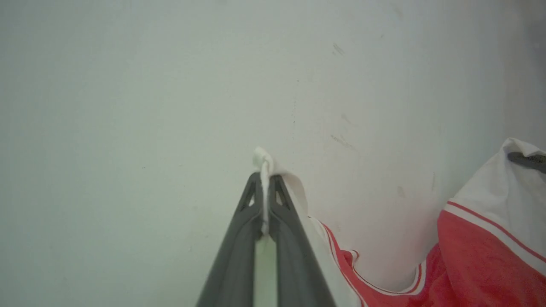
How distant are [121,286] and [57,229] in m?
0.061

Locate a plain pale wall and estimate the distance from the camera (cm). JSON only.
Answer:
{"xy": [128, 85], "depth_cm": 15.5}

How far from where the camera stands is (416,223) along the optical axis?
0.240 metres

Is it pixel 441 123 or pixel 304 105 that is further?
pixel 441 123

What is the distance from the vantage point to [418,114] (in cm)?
24.5

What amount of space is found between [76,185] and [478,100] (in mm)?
464

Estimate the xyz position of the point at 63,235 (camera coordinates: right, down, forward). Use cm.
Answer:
(-14.5, 6.1, 14.2)

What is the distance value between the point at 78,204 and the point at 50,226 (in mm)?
23

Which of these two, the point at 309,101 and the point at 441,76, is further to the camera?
the point at 441,76

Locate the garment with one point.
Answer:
(478, 260)

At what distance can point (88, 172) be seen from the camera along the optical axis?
0.148 m

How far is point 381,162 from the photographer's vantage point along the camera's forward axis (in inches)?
8.91

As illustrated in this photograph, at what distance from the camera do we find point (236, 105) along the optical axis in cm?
18.0

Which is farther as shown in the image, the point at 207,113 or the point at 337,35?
the point at 337,35

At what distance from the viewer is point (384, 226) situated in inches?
8.87

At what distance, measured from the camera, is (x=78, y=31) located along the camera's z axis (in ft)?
0.478

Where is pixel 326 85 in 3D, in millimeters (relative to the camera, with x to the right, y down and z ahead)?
(54, -62, 207)

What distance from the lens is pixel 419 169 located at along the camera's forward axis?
24.3cm

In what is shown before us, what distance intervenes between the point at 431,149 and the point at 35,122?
374mm
